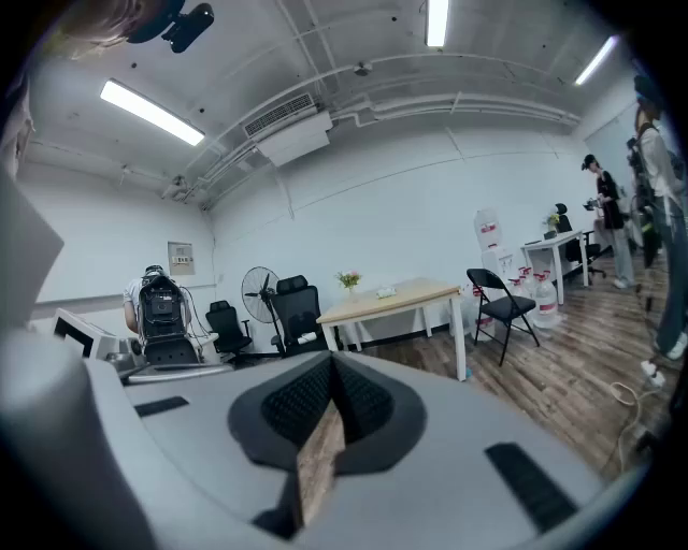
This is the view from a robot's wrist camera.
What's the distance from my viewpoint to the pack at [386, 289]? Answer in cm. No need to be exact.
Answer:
roughly 126 cm
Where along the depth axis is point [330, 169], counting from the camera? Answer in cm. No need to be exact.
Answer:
roughly 208 cm
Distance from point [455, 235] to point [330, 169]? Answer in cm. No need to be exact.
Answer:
roughly 189 cm
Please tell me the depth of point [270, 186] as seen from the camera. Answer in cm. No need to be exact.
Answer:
roughly 232 cm
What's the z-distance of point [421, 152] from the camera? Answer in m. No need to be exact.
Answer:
roughly 1.77 m
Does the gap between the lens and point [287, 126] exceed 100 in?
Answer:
nope
